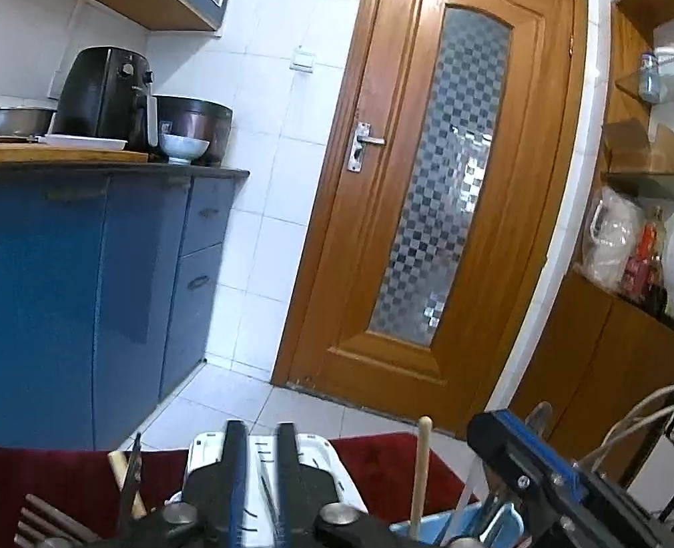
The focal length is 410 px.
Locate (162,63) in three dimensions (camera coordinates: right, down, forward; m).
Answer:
(-0.640, -0.863, 1.370)

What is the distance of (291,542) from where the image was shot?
0.219 ft

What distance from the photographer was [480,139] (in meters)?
1.375

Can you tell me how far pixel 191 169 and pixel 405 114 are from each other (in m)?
0.778

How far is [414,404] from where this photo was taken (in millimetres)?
1571

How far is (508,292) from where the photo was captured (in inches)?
57.30

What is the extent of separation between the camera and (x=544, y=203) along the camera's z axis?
4.529ft

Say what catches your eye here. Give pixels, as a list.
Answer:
- utensil caddy (325, 460)

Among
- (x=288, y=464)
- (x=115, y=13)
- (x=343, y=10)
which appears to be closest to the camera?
(x=288, y=464)

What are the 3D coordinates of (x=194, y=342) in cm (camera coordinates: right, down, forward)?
(-52.1, 24.6, 142.9)

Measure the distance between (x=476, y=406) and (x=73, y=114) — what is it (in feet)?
5.632

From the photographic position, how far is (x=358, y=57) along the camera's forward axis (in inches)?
52.49

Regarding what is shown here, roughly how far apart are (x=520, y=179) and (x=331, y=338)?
934 mm

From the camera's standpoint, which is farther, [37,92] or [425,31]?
[425,31]

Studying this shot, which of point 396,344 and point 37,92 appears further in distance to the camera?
point 396,344

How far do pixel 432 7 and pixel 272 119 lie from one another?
0.759 metres

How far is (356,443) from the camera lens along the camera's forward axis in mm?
445

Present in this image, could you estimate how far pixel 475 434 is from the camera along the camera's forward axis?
0.535 ft
